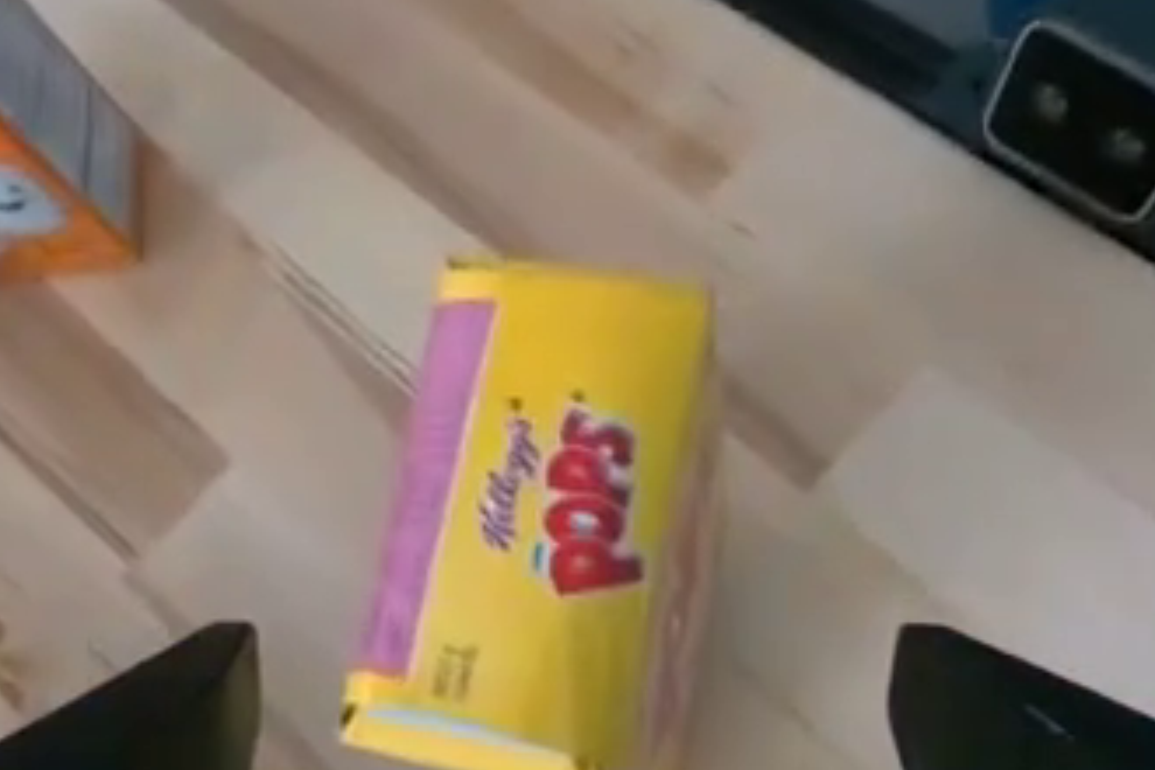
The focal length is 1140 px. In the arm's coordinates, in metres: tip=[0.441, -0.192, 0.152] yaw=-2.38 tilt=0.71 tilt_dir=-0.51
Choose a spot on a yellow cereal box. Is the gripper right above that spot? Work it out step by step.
Yellow cereal box: at (537, 523)
Going straight down, the gripper lands at: (651, 730)
Offset right in the picture ≈ -0.012 m
Offset up in the picture ≈ 0.027 m
Picture right, in the arm's axes = (cos(yaw), sin(yaw)) = (cos(-2.38), sin(-2.38)) = (-0.724, -0.690)
Picture up, in the arm's axes = (-sin(yaw), cos(yaw)) = (0.690, -0.724)
Move = offset right * picture right + offset up * picture up = -0.012 * (-0.724, -0.690) + 0.027 * (0.690, -0.724) = (0.027, -0.011) m
New position = tip + move = (0.441, -0.192) + (0.027, -0.011) = (0.468, -0.203) m
Distance to move = sqrt(0.027^2 + (-0.011)^2) = 0.029 m
Lined up (within 0.02 m)? 0.029 >= 0.02, so no
